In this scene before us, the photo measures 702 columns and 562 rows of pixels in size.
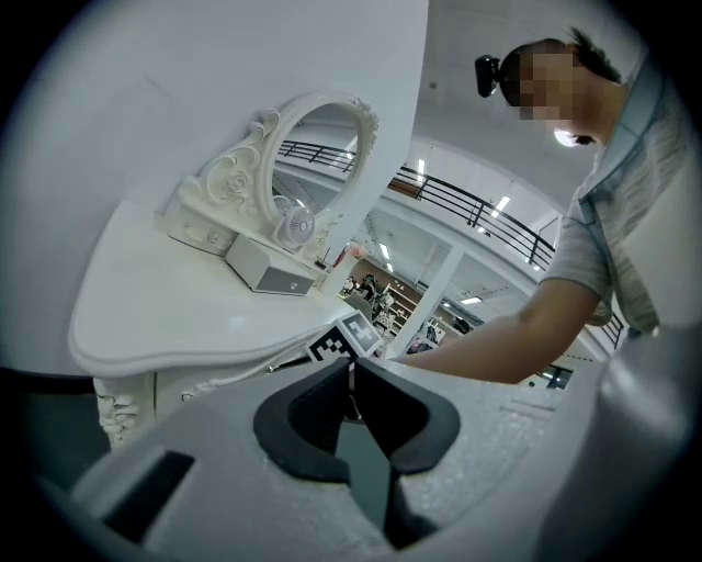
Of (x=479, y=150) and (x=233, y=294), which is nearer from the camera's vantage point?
(x=233, y=294)

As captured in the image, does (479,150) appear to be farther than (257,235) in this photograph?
Yes

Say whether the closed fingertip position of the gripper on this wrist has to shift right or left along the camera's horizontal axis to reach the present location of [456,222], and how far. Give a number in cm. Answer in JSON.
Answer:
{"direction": "right", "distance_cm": 192.3}

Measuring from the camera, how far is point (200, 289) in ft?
0.690

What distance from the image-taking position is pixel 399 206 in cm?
311.9

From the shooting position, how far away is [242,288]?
316 millimetres

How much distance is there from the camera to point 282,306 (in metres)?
0.370

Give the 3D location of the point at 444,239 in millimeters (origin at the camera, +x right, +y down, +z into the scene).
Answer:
(1685, -670, 2751)

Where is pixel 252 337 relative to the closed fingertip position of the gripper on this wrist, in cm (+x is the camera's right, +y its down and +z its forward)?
(-15.1, 3.4, 10.1)

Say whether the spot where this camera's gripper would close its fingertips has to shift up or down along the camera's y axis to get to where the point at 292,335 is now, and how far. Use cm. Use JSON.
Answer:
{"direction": "down", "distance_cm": 5.6}

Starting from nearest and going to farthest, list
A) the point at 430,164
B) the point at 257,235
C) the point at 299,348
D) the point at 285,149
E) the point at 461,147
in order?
1. the point at 299,348
2. the point at 257,235
3. the point at 461,147
4. the point at 430,164
5. the point at 285,149

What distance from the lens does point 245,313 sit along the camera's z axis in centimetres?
24.9

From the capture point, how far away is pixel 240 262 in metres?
0.350

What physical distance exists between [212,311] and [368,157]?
3.057ft

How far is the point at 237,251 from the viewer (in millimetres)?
358

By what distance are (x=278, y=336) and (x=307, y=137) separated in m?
6.465

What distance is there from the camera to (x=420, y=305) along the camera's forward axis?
8.833 feet

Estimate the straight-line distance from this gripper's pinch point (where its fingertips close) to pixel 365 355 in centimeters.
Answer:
9.8

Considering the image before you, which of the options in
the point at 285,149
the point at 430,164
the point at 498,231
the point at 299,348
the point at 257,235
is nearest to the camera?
the point at 299,348

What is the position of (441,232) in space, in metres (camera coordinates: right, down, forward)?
(1.647, -0.821, 2.788)

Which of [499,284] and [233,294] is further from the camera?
[499,284]

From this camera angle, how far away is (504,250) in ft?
7.661

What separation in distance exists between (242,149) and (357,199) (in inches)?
26.81

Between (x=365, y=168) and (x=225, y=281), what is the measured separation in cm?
85.6

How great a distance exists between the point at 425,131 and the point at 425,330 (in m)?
4.701

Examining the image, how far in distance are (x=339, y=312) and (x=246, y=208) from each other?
1.694ft

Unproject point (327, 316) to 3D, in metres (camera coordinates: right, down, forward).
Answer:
(-0.078, 0.128, 0.520)
